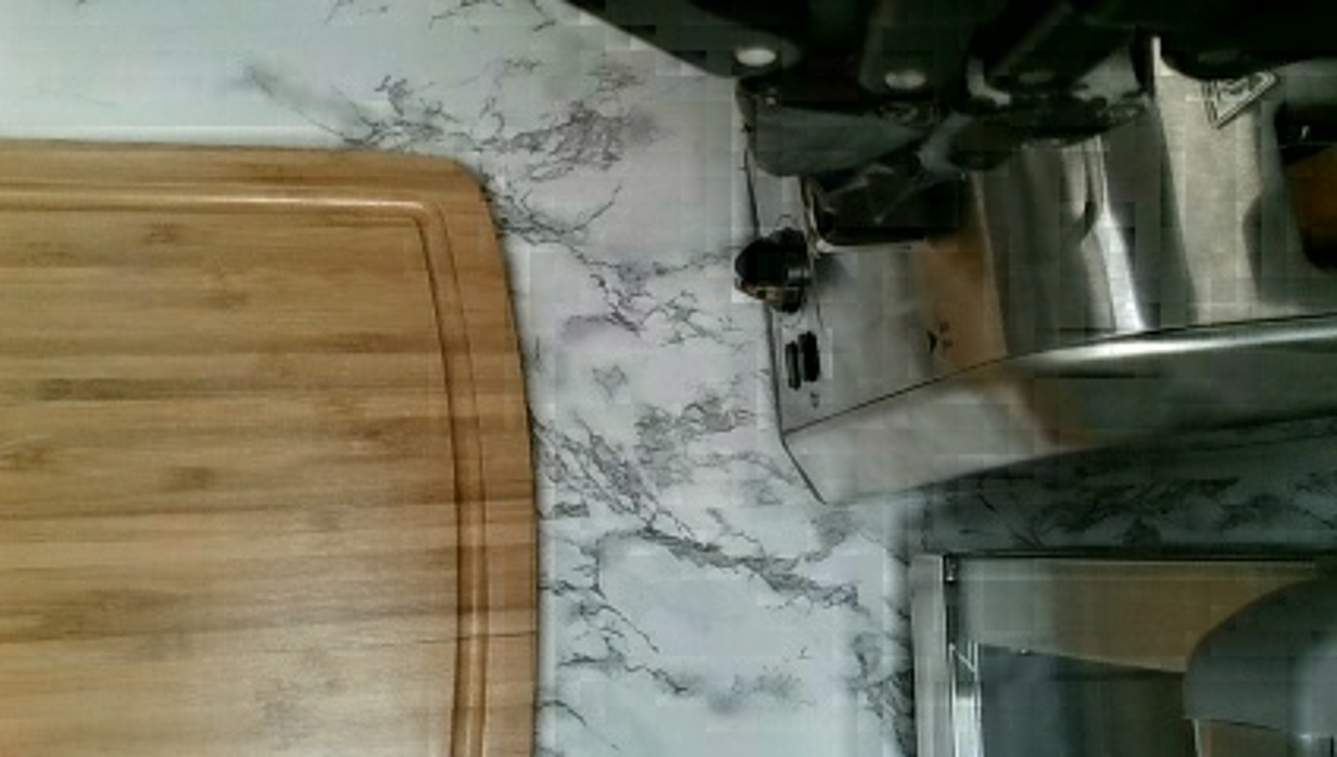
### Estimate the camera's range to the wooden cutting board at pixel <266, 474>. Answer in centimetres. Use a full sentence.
In this image, the depth of the wooden cutting board at pixel <266, 474> is roughly 31.5 cm.

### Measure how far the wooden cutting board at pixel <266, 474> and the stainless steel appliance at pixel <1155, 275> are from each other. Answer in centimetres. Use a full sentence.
In the real scene, the wooden cutting board at pixel <266, 474> and the stainless steel appliance at pixel <1155, 275> are separated by 26.4 cm, point to point.

